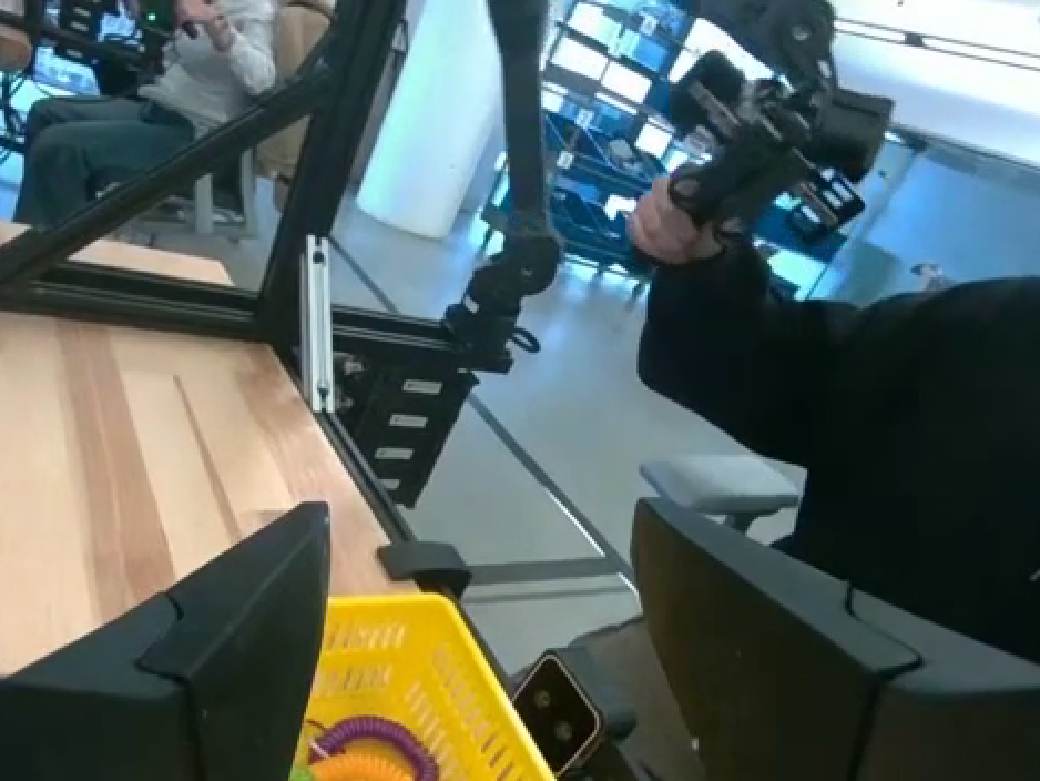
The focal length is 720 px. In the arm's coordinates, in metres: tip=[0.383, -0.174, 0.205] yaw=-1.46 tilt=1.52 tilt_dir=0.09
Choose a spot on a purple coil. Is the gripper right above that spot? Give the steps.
Purple coil: at (364, 728)
Where the gripper would land: below the picture
Offset right in the picture: about 0.031 m
Offset up in the picture: about 0.145 m
Picture right, in the arm's axes = (cos(yaw), sin(yaw)) = (cos(-1.46), sin(-1.46)) = (0.111, -0.994)
Picture up, in the arm's axes = (-sin(yaw), cos(yaw)) = (0.994, 0.111)
Move = offset right * picture right + offset up * picture up = 0.031 * (0.111, -0.994) + 0.145 * (0.994, 0.111) = (0.148, -0.015) m
Target = tip + move = (0.383, -0.174) + (0.148, -0.015) = (0.531, -0.189) m
Distance to move = sqrt(0.148^2 + (-0.015)^2) = 0.149 m
Lined up (within 0.02 m)? 0.149 >= 0.02, so no
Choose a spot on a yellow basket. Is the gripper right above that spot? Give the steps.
Yellow basket: at (404, 668)
Where the gripper would land: below the picture
Offset right in the picture: about 0.045 m
Offset up in the picture: about 0.176 m
Picture right, in the arm's axes = (cos(yaw), sin(yaw)) = (cos(-1.46), sin(-1.46)) = (0.111, -0.994)
Picture up, in the arm's axes = (-sin(yaw), cos(yaw)) = (0.994, 0.111)
Move = offset right * picture right + offset up * picture up = 0.045 * (0.111, -0.994) + 0.176 * (0.994, 0.111) = (0.180, -0.025) m
Target = tip + move = (0.383, -0.174) + (0.180, -0.025) = (0.563, -0.199) m
Distance to move = sqrt(0.180^2 + (-0.025)^2) = 0.182 m
Lined up (within 0.02 m)? 0.182 >= 0.02, so no
